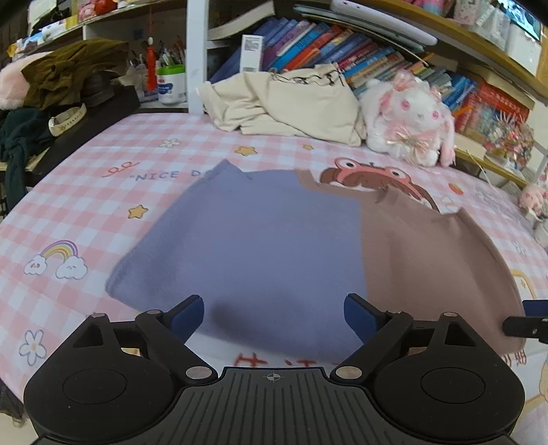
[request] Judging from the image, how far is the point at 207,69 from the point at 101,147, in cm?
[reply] 29.6 centimeters
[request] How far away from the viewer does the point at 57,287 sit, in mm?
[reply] Somewhere near 185 millimeters.
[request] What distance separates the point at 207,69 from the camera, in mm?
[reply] 486 millimeters.
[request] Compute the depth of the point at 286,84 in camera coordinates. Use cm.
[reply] It's about 45.4 centimeters away.
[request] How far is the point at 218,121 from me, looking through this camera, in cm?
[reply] Close to 45.9 centimeters.
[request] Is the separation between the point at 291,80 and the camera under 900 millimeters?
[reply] Yep.
